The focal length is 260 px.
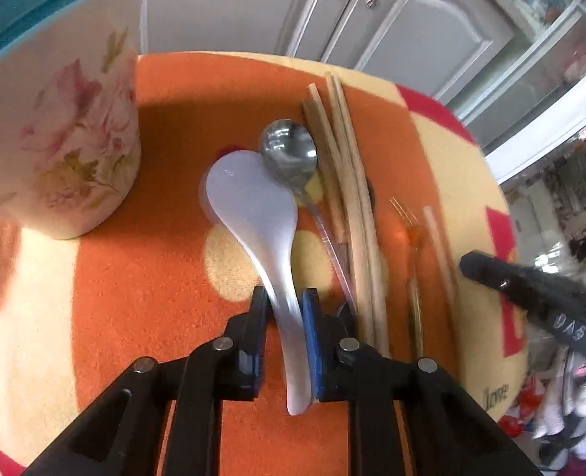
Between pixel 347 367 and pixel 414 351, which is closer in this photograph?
pixel 347 367

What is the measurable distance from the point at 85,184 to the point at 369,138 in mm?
194

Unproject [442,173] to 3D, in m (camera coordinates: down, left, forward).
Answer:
(-0.061, -0.143, 0.210)

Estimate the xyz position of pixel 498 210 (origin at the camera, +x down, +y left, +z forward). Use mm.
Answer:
(-32, -247, 233)

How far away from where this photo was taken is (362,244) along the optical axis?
0.486 ft

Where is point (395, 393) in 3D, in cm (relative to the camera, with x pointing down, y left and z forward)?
(4.9, -3.3, 6.6)

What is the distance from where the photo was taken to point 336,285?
0.142 m

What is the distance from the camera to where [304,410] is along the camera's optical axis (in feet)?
0.363

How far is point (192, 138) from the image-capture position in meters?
0.144

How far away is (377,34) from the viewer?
376mm

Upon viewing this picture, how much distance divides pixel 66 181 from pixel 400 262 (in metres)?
0.185

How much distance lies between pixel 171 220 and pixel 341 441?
15.7 centimetres

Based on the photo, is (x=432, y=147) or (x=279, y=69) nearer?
(x=279, y=69)

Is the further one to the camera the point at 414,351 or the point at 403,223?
the point at 403,223

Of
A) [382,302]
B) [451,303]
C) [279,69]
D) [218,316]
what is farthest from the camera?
[279,69]

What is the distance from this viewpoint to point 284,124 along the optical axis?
0.138 meters

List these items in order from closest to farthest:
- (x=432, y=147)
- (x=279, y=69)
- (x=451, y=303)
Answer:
(x=451, y=303), (x=279, y=69), (x=432, y=147)

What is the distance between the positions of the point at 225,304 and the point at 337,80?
20.7 centimetres

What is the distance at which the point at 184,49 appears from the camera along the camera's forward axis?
34.7 cm

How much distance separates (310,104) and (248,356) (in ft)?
0.586

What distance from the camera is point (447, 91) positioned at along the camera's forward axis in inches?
21.37

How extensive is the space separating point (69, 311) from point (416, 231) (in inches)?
8.91

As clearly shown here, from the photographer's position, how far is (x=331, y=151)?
0.166 meters
